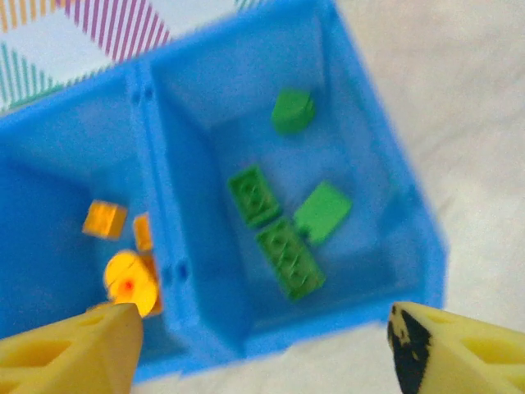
1. Suppose the robot picks up the small yellow brick at x=141, y=223, then the green lego at x=296, y=268. Which way does its hand move between the picks, right or left?
right
2. In a Ken Burns effect going from the green brick at x=257, y=205 to the small yellow brick at x=141, y=223, does the view drift right or left?
left
3. In a top-to-bottom list of what's in the photo, would the green brick at x=257, y=205 be placed ahead of the green lego at x=296, y=268?
yes
